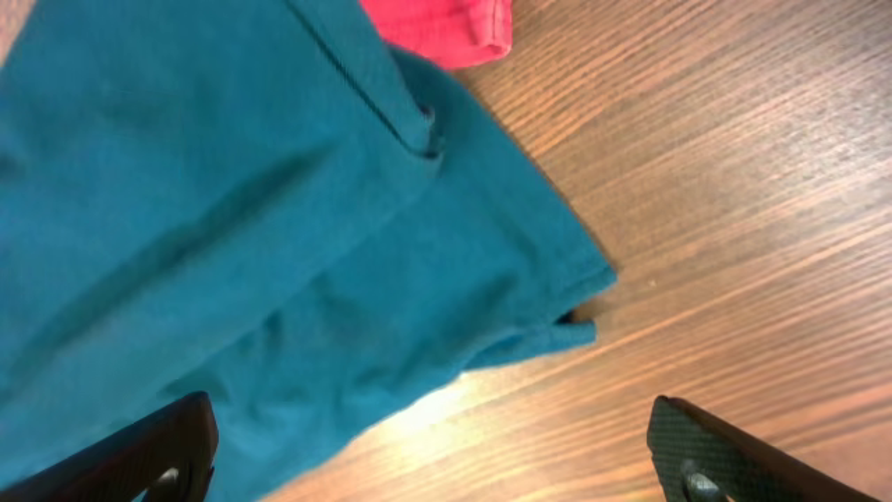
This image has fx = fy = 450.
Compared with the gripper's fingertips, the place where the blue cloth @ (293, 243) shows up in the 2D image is higher.
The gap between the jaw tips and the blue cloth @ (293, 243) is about 14.4 cm.
